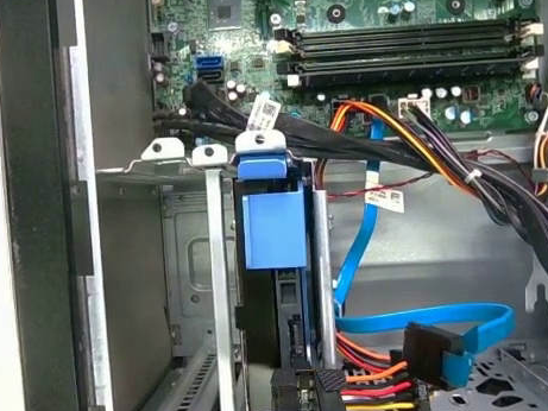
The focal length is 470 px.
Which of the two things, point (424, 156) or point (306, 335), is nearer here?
point (306, 335)

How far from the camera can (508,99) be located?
296mm

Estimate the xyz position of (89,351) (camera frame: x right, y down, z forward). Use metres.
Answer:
(-0.062, 0.049, 0.158)

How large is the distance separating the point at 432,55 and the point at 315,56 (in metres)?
0.072

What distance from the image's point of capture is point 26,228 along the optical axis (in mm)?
151

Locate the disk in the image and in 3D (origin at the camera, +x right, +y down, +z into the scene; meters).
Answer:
(276, 222), at (0.001, 0.006, 0.164)

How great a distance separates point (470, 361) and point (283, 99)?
218mm

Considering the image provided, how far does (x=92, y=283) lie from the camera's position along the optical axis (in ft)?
0.517

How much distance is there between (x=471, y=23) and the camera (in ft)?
0.946

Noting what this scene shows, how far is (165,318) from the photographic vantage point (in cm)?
30.4

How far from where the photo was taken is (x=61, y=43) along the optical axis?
0.154 m

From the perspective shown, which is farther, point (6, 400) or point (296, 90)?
point (6, 400)

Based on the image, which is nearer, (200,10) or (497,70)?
(497,70)

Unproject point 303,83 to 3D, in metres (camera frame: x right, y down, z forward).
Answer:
(0.018, -0.074, 0.288)

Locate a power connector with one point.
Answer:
(433, 353)

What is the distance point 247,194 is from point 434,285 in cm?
20.2

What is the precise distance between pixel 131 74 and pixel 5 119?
0.379 ft

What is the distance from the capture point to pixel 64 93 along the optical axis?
0.505 feet

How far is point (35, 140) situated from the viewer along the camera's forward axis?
151 millimetres

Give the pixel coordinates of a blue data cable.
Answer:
(433, 314)
